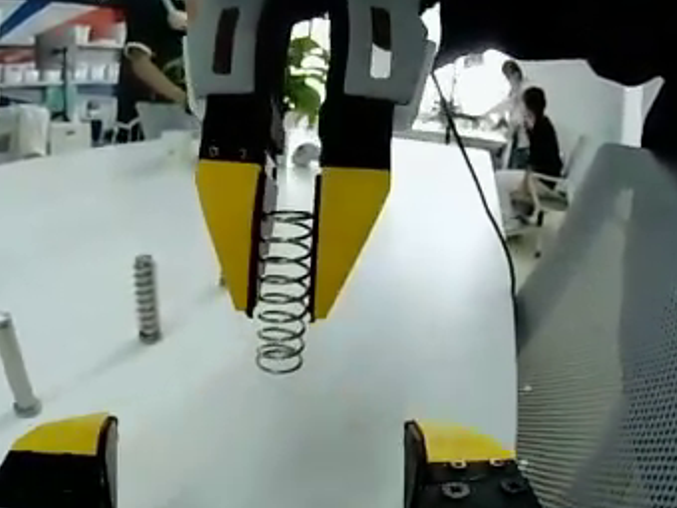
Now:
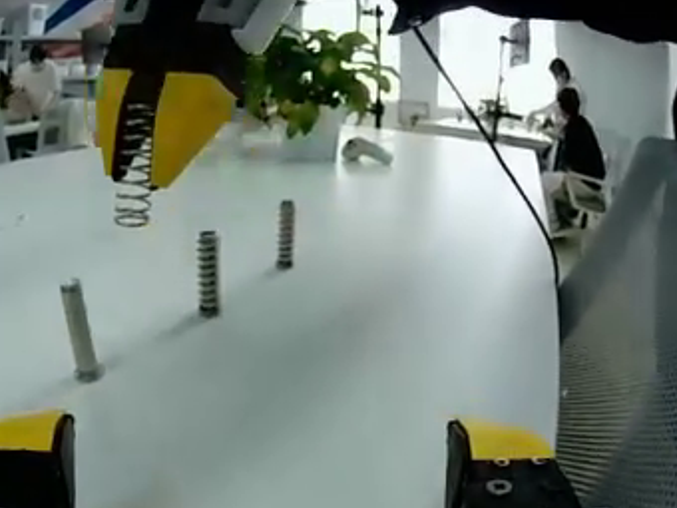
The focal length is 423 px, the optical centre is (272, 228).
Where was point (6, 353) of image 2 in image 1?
out of view
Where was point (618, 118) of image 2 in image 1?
[574, 115]
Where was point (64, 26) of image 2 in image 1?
[18, 31]
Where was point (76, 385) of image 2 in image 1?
[18, 419]
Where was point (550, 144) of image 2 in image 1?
[504, 143]
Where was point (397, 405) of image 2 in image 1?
[346, 429]
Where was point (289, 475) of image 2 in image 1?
out of view
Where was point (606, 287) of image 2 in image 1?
[566, 293]
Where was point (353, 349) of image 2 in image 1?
[299, 369]
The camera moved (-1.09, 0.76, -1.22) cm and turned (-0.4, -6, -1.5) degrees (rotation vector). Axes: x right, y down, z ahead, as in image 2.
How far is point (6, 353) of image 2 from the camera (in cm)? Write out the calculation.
In image 1: out of view, so can't triangulate
Estimated depth ≈ 22.0 cm
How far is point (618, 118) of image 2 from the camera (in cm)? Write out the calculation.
In image 1: (574, 115)
Lens distortion: too large to triangulate
Estimated depth ≈ 310.6 cm
